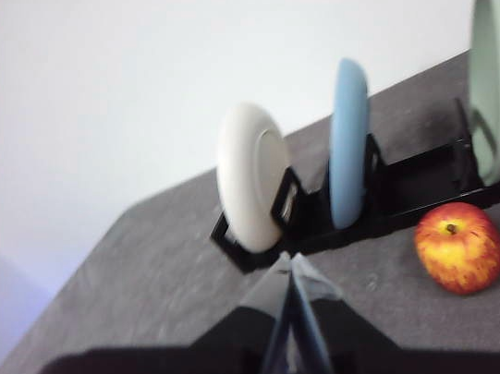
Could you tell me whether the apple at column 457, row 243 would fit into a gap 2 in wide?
no
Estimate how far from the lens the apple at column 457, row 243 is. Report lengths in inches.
13.1 in
